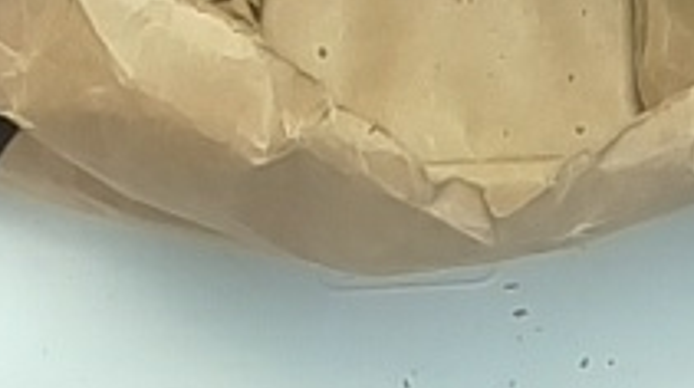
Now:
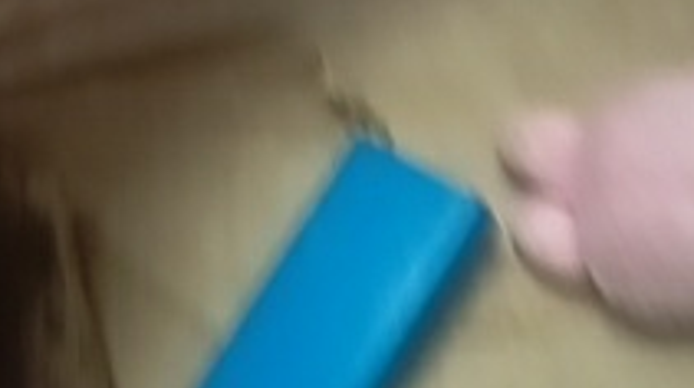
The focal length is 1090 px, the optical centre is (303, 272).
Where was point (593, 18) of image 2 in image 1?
out of view
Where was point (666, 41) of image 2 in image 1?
out of view
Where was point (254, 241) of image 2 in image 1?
out of view
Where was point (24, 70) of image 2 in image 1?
out of view
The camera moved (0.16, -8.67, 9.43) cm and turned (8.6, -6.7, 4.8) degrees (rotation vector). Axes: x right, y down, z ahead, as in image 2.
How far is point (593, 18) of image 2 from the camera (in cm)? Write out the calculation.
Same point in image 1: out of view, so can't triangulate
Depth by eye ≈ 22.2 cm
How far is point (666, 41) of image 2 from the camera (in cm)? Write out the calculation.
Same point in image 1: out of view, so can't triangulate
Depth by eye ≈ 21.8 cm
